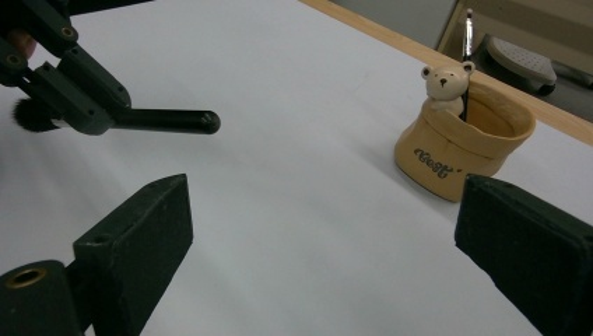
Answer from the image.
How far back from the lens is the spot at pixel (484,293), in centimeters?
21.2 cm.
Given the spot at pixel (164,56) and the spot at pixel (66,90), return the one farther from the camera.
The spot at pixel (164,56).
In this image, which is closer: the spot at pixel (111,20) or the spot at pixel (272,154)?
The spot at pixel (272,154).
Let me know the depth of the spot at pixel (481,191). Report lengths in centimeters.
8.5 cm.
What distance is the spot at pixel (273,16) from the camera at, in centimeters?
49.3 cm.
